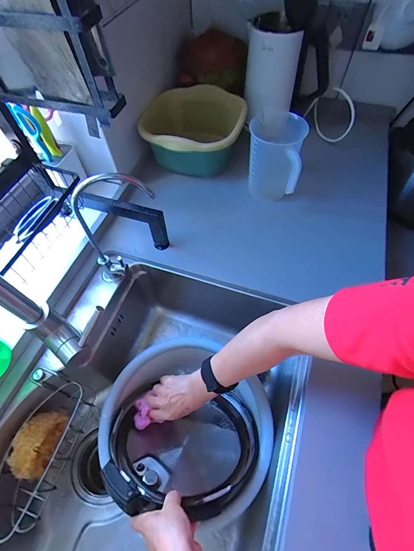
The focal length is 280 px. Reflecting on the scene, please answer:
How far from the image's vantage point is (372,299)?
27.5cm

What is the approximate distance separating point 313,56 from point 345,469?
2.767 feet

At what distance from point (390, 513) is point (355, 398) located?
0.672 ft

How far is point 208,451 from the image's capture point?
586mm

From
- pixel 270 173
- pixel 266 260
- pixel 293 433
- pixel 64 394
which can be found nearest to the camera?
pixel 293 433

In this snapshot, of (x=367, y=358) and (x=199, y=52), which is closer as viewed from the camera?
(x=367, y=358)

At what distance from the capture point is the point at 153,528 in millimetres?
372

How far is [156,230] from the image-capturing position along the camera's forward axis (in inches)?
22.58

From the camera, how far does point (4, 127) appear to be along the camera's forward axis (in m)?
0.47

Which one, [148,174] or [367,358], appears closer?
[367,358]

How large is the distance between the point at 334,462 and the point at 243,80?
87.9cm

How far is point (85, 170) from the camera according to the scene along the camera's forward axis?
667 mm

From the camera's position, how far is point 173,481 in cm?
48.6

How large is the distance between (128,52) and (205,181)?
1.443ft

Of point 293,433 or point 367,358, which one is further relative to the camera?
point 293,433

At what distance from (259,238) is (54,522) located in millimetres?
770

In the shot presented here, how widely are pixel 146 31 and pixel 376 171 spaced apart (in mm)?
724

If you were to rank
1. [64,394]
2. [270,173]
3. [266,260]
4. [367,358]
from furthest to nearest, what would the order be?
[266,260] > [270,173] > [64,394] > [367,358]

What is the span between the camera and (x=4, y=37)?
13.57 inches

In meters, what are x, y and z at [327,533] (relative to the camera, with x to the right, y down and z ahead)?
(0.170, 0.367, 0.412)

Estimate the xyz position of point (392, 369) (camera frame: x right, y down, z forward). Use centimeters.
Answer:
(16.8, 8.5, 26.2)

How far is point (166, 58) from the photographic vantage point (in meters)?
0.76

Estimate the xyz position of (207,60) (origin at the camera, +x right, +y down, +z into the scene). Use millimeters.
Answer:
(-1, -597, 779)
